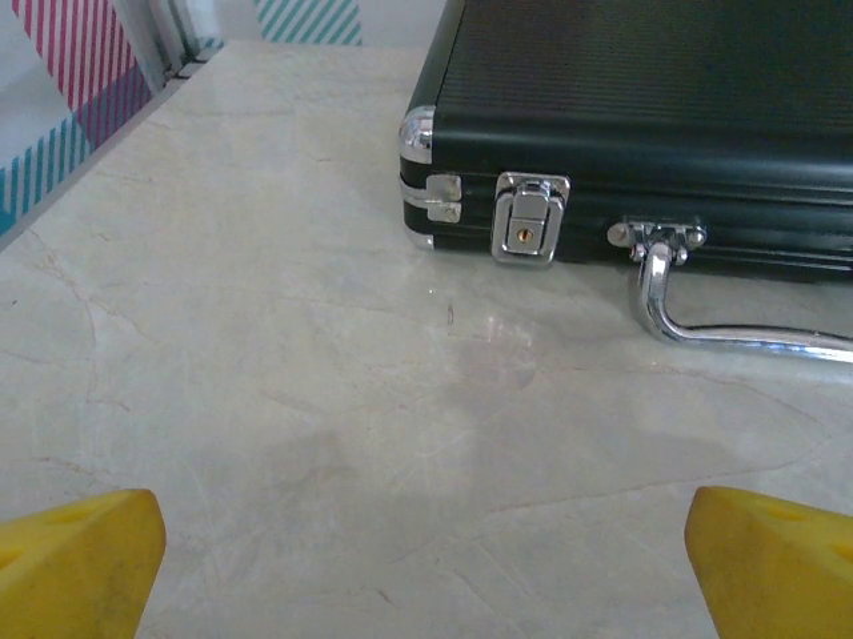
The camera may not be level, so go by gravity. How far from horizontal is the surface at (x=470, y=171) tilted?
87°
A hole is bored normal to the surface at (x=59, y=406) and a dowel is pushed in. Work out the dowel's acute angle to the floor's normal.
0°
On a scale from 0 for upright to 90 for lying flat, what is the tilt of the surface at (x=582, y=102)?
90°
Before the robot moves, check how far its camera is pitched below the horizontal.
49°
